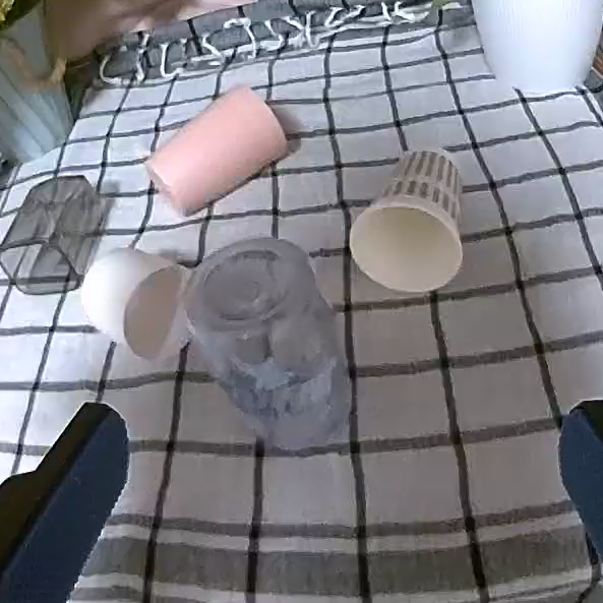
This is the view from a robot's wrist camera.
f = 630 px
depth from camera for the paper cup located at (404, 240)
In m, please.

0.401 m

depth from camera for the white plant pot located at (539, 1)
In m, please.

0.492 m

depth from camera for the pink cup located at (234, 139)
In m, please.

0.502 m

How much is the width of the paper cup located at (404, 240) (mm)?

65 mm

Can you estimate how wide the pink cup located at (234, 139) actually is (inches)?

2.7 in

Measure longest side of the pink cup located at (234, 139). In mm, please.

113 mm

